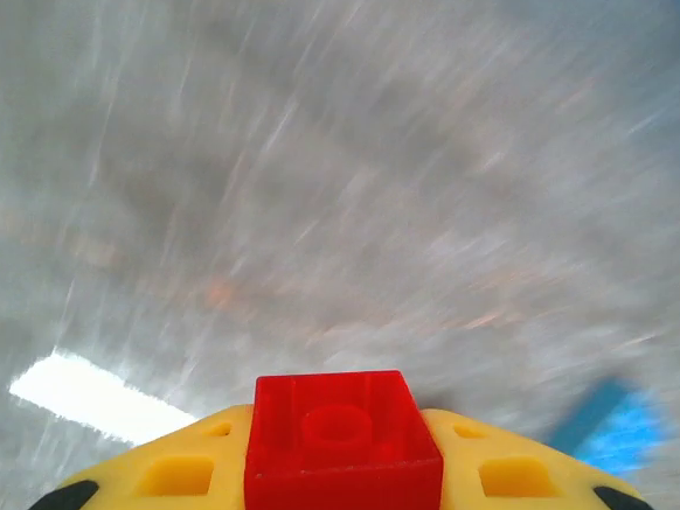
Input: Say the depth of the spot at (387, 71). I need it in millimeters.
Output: The spot at (387, 71) sits about 180 mm away.
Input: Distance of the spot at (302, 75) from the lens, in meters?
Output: It's about 0.169 m away.
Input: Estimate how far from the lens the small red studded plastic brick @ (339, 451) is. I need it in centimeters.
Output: It's about 6.1 cm away.
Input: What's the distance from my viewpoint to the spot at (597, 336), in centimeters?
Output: About 23.4 cm.
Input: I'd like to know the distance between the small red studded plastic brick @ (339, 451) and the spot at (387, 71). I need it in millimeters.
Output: It's about 155 mm.
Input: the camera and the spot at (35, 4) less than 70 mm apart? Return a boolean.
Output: false
